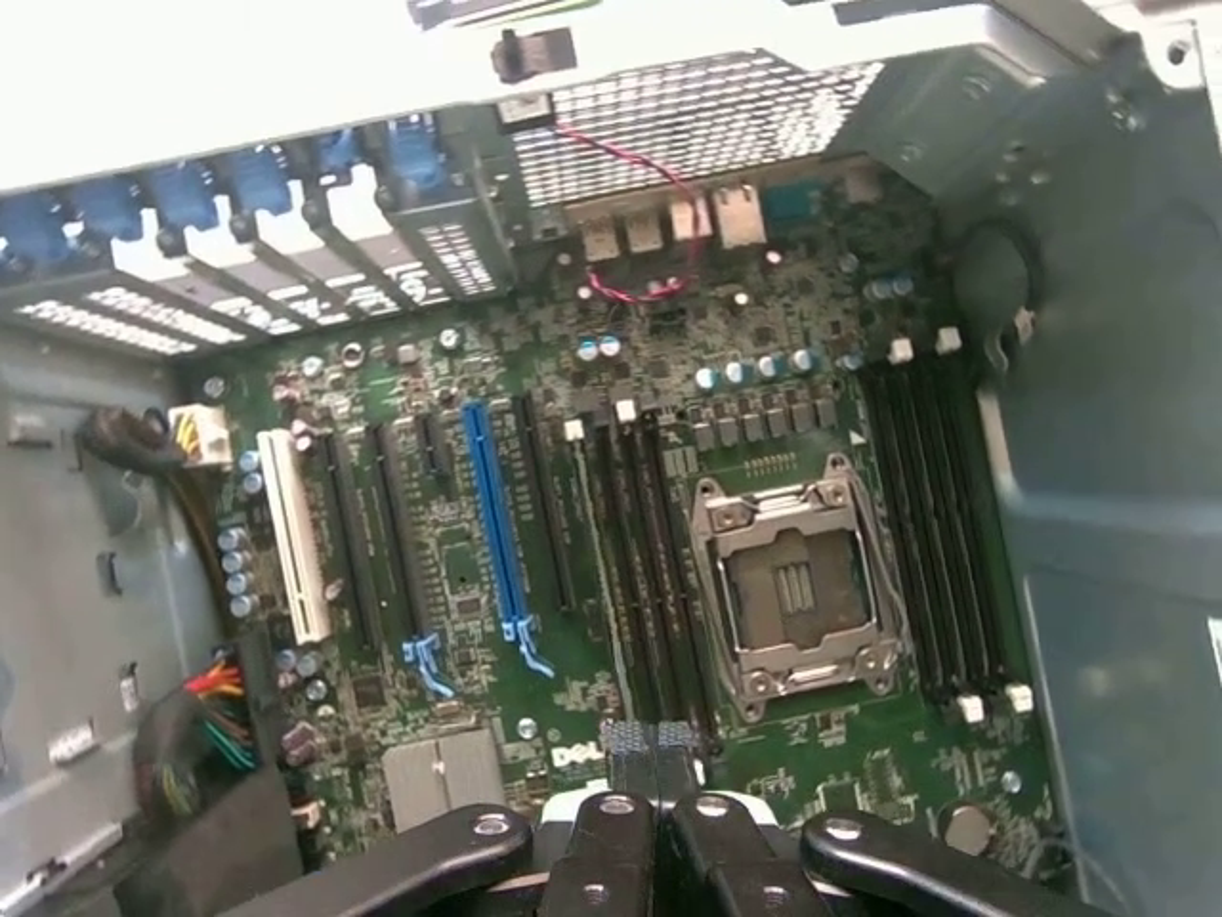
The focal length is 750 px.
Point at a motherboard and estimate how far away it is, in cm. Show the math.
Position in the image: (545, 514)
Edge pixels: (276, 655), (992, 505)
Size in pixels = √((992 - 276)² + (655 - 505)²) = 732 px
Actual size ≈ 30.7 cm
Distance = focal length × actual size / size in pixels = 750 × 30.7 / 732 = 31.5 cm
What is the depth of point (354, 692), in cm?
31.4
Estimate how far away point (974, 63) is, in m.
0.198
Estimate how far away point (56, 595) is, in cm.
22.9
